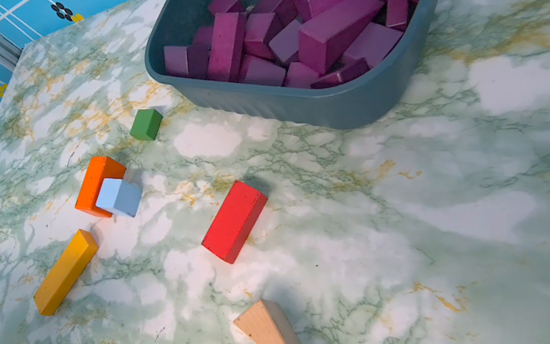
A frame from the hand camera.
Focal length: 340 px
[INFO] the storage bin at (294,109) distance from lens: 10.3 inches
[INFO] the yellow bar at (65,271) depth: 12.6 inches
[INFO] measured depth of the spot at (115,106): 16.3 inches
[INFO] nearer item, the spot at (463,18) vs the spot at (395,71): the spot at (395,71)
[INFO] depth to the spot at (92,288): 12.3 inches
